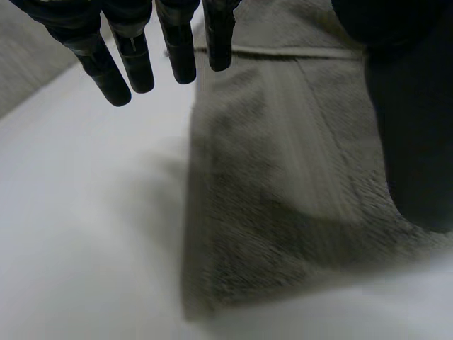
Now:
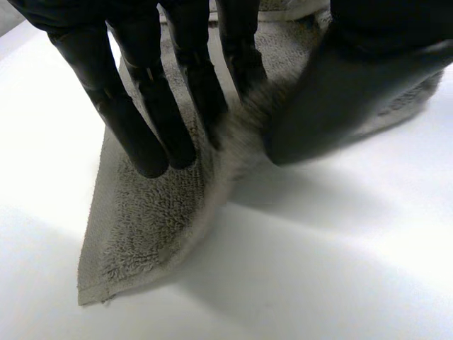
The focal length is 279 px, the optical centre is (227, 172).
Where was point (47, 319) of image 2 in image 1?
[153, 328]
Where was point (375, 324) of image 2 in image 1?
out of view
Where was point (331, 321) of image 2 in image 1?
out of view
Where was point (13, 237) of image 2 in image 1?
[113, 249]
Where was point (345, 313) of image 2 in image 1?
out of view
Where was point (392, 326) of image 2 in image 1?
out of view
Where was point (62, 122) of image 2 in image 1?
[146, 144]
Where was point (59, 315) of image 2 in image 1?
[163, 326]
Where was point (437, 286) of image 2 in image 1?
out of view
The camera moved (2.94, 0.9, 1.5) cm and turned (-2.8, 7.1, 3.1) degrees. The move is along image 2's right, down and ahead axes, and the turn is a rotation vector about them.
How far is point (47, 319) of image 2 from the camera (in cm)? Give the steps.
In image 1: (153, 328)
Lens distortion: small
With the camera's turn undone = (153, 328) rotated by (2.8, -7.1, -3.1) degrees = (126, 321)
Disparity in x = 126 - 47 = 79 px
Pixels from centre = 126 - 227 = -101 px
Depth = (focal length · move right - pixels from centre · move ahead) / disparity = (279 · 2.94 - (-101) · 1.5) / 79 = (820.26 - (-151.5)) / 79 = 971.76 / 79 = 12.3 cm
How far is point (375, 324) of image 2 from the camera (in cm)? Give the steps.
In image 1: out of view, so can't triangulate
Estimated depth ≈ 9.4 cm
